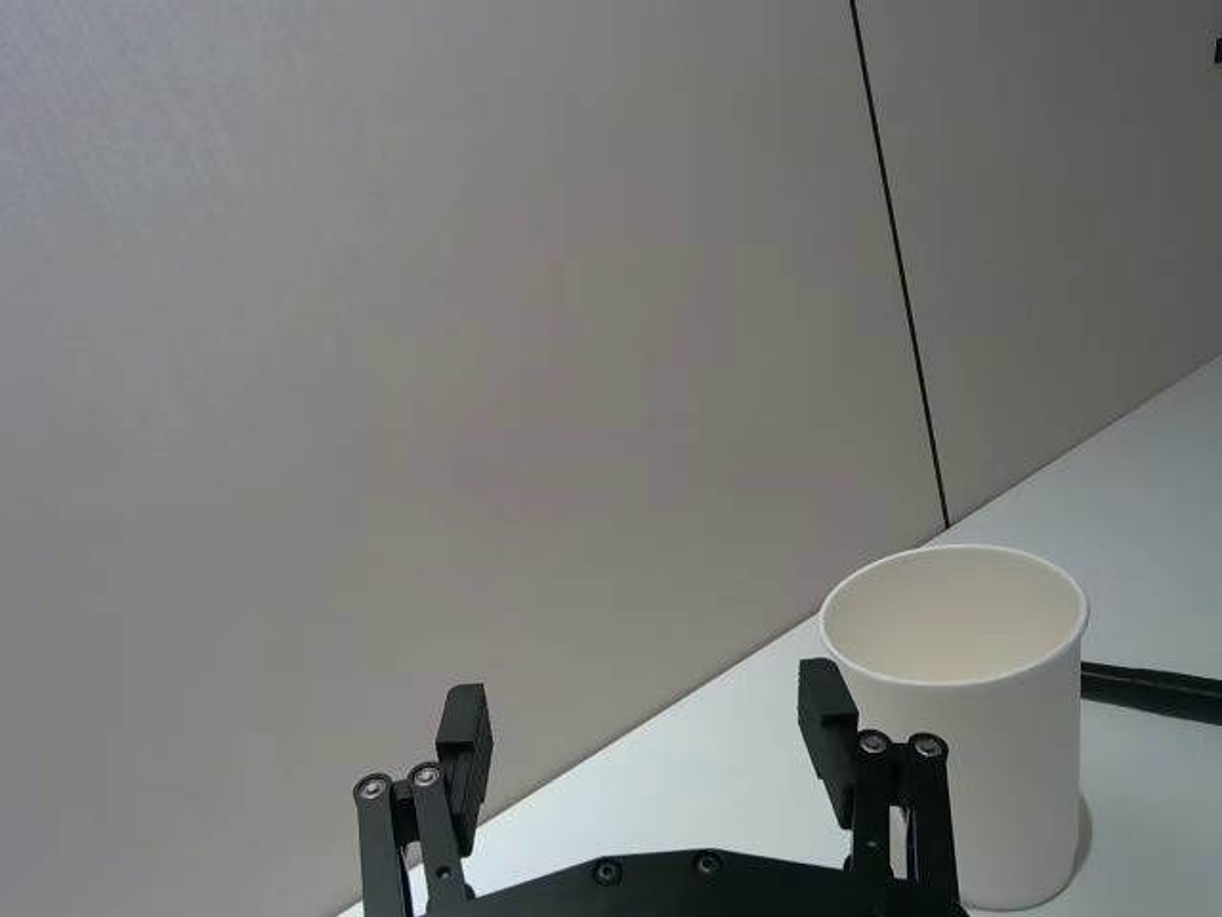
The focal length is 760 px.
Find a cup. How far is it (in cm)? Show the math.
Location: (951, 640)
Opposite edges: (921, 549), (1071, 873)
Apparent span = sqrt((1071 - 921)^2 + (873 - 549)^2) = 357 px
True span: about 12.9 cm
Depth = focal length * true span / apparent span = 760 * 12.9 / 357 = 27.5 cm
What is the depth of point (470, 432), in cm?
36.8
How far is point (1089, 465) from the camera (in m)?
0.56
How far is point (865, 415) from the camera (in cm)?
48.7
